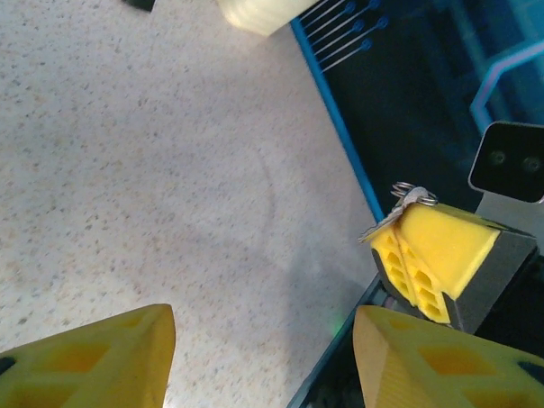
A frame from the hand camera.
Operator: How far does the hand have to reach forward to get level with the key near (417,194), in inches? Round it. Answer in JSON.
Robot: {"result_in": 3}
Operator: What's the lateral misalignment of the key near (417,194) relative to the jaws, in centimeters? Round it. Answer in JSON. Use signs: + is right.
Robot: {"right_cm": 7}
